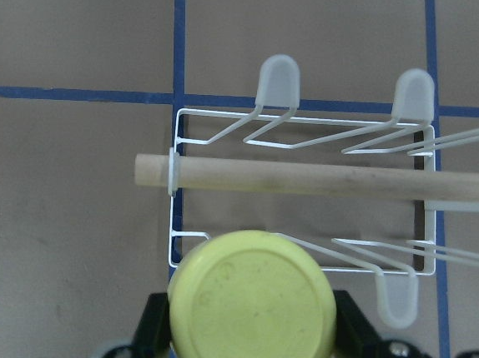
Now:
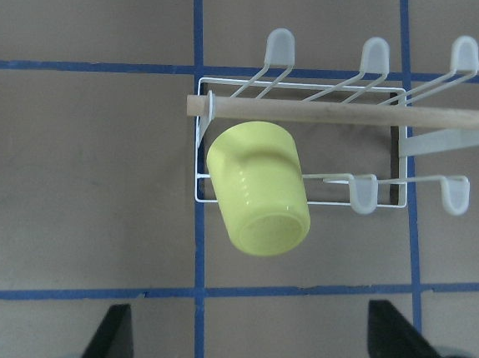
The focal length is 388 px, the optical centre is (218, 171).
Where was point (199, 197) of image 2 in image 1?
[173, 260]
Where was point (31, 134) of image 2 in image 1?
out of view
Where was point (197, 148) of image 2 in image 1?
[172, 198]
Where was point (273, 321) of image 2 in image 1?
out of view
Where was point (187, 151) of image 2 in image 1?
[161, 200]
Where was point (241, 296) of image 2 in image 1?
out of view
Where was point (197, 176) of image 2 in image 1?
[172, 233]
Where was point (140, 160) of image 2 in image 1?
[101, 211]
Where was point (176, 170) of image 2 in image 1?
[147, 224]
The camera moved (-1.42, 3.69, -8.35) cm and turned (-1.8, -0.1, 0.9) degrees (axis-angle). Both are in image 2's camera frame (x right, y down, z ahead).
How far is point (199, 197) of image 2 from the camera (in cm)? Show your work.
In image 1: (173, 260)
Lens distortion: small
Without the rotation = (173, 260) rotated by (1.8, 0.1, -0.9) degrees = (175, 248)
Parallax in y = 248 - 197 = 51 px
Pixels from centre = 248 - 171 = 77 px
Depth = (focal length * move down - pixels from centre * move ahead) / parallax = (388 * 3.69 - 77 * (-8.35)) / 51 = (1431.72 - (-642.95)) / 51 = 2074.67 / 51 = 40.7 cm
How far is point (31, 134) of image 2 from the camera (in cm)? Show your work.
In image 1: out of view, so can't triangulate
Depth ≈ 40.1 cm
